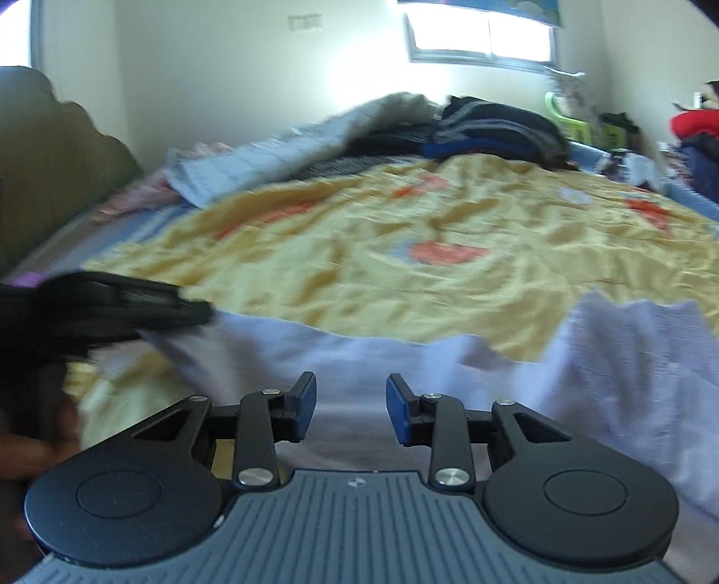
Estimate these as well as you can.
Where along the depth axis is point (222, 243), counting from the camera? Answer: 41.9 cm
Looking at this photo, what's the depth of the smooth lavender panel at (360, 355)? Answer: 21.3 cm
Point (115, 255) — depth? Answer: 45.6 cm
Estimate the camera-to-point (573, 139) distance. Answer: 145.6 cm
